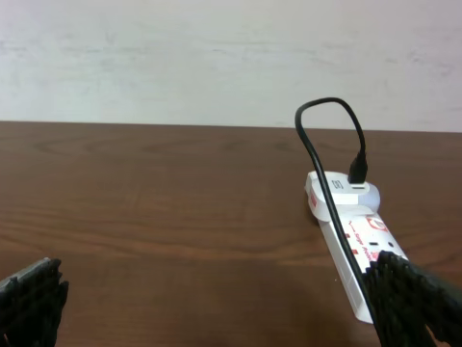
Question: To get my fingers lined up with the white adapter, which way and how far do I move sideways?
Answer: 160 mm to the right

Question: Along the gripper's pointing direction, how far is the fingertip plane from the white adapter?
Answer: 180 mm

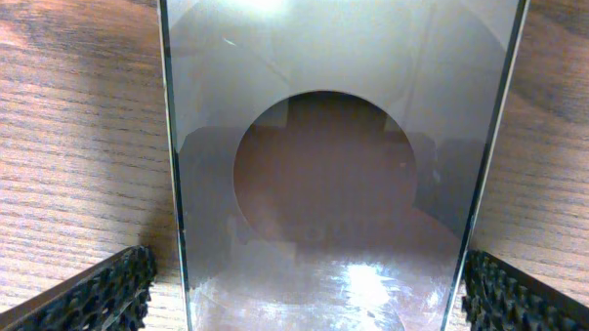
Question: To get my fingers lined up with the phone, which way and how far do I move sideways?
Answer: 6 mm to the right

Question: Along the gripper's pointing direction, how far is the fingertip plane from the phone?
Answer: 5 mm

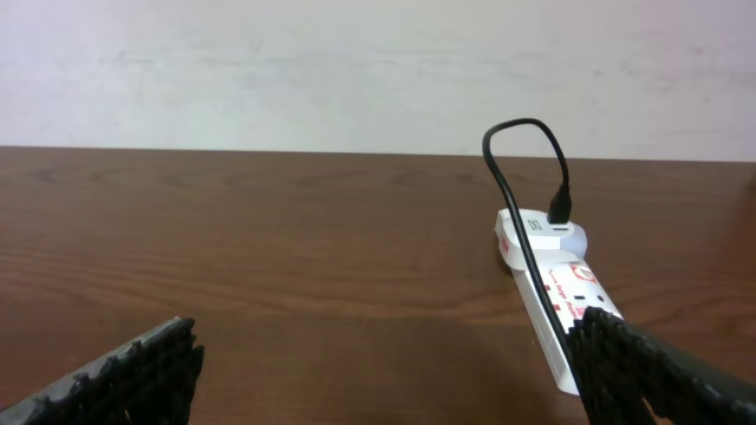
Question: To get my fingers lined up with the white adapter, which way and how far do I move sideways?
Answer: 160 mm to the right

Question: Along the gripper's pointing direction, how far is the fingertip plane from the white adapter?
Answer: 181 mm

